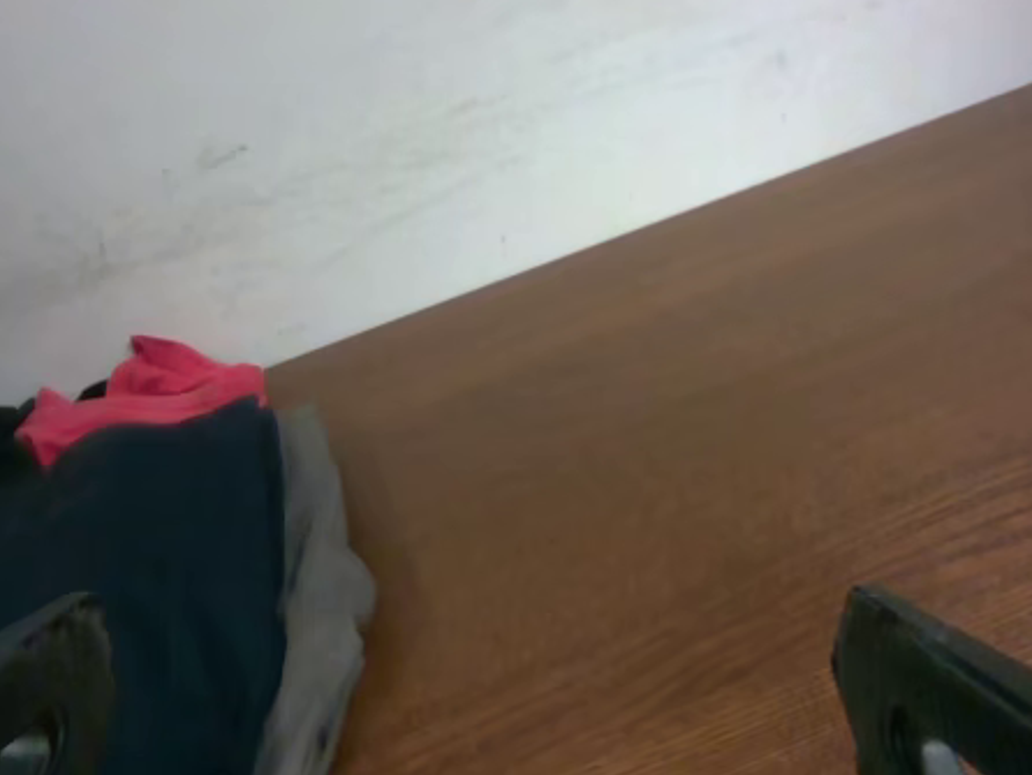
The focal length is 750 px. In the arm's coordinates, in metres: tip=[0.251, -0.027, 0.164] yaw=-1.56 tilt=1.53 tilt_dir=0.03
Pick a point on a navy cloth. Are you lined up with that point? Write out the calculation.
Navy cloth: at (84, 572)
Where the gripper would land, going straight down: below the picture
Offset right in the picture ~ -0.229 m
Offset up in the picture ~ 0.194 m
Picture right, in the arm's axes = (cos(yaw), sin(yaw)) = (cos(-1.56), sin(-1.56)) = (0.011, -1.000)
Picture up, in the arm's axes = (-sin(yaw), cos(yaw)) = (1.000, 0.011)
Move = offset right * picture right + offset up * picture up = -0.229 * (0.011, -1.000) + 0.194 * (1.000, 0.011) = (0.191, 0.231) m
Target = tip + move = (0.251, -0.027) + (0.191, 0.231) = (0.442, 0.204) m
Distance to move = sqrt(0.191**2 + 0.231**2) = 0.300 m
Lined up (within 0.02 m)? 0.300 >= 0.02, so no
